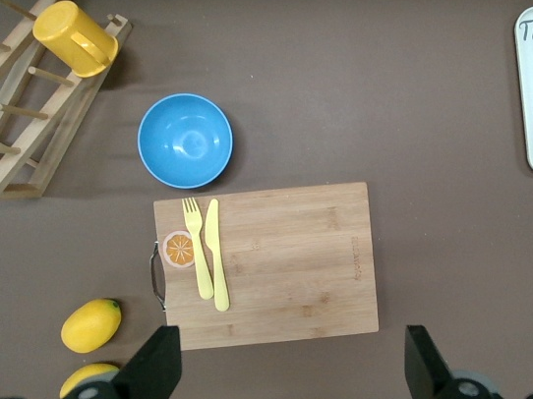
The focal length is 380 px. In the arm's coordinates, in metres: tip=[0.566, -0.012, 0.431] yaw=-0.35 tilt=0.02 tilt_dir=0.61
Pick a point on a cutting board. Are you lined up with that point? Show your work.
Cutting board: at (296, 245)
Going straight down, the gripper lands at: (309, 210)
Error right in the picture ~ -0.021 m
Error up in the picture ~ -0.053 m
Picture right, in the arm's axes = (cos(yaw), sin(yaw)) = (cos(-0.35), sin(-0.35)) = (0.939, -0.343)
Picture up, in the arm's axes = (-sin(yaw), cos(yaw)) = (0.343, 0.939)
Move = error right * picture right + error up * picture up = -0.021 * (0.939, -0.343) + (-0.053) * (0.343, 0.939) = (-0.038, -0.043) m
Goal = tip + move = (0.566, -0.012) + (-0.038, -0.043) = (0.528, -0.055) m
Distance to move = sqrt((-0.038)**2 + (-0.043)**2) = 0.057 m
Lined up (within 0.02 m)? 0.057 >= 0.02, so no
